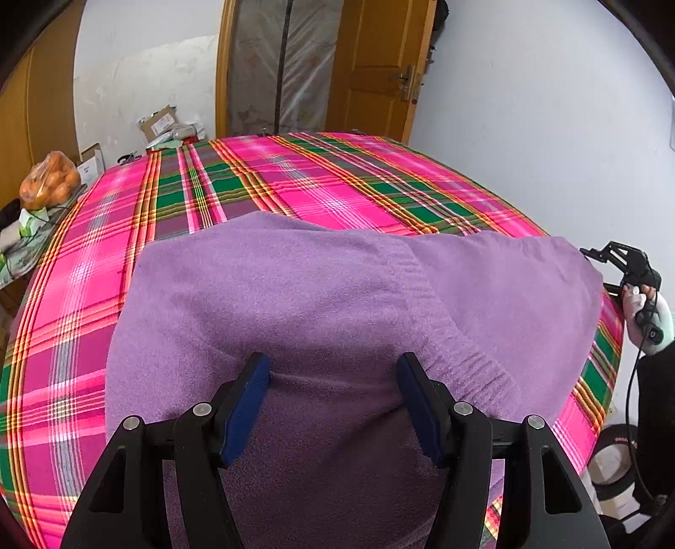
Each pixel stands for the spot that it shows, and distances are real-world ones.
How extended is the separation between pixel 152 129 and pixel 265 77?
87.6 cm

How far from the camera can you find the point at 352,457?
0.328 ft

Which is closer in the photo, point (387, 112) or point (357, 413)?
point (357, 413)

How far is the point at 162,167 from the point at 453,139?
121.4 centimetres

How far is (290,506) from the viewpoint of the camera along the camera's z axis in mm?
81

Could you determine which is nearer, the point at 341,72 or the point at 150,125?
the point at 150,125

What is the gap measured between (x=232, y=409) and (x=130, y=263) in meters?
0.188

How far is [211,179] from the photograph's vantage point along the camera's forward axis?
11.87 inches

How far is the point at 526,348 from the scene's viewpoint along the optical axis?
0.488ft

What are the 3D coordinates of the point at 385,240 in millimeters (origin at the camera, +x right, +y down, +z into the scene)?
(36, -37, 184)

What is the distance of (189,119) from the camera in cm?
110.8

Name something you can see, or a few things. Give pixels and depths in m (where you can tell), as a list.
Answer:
- pink-and-green plaid cloth [85,338]
- purple fleece garment [321,304]: 0.139 m

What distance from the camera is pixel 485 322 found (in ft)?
0.531

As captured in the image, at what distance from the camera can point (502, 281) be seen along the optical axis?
196 millimetres

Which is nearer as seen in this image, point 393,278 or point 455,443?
point 455,443

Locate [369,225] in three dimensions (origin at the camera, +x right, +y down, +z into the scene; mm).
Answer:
(33, -65, 253)

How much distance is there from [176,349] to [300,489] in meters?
0.088

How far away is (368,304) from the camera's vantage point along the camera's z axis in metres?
0.142
